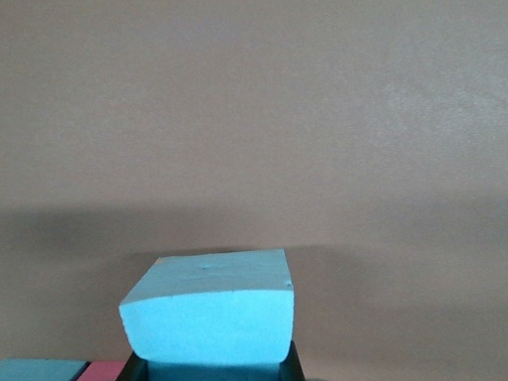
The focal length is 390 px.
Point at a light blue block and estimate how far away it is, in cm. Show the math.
Position in the image: (213, 309)
Edge pixels: (121, 315), (292, 305)
Apparent size = sqrt((292 - 121)^2 + (315 - 305)^2) = 171 px
Actual size ≈ 6.0 cm
Distance from the camera = focal length * actual size / apparent size = 390 * 6.0 / 171 = 13.7 cm
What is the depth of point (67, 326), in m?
0.26
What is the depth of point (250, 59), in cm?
22.4
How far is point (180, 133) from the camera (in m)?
0.23
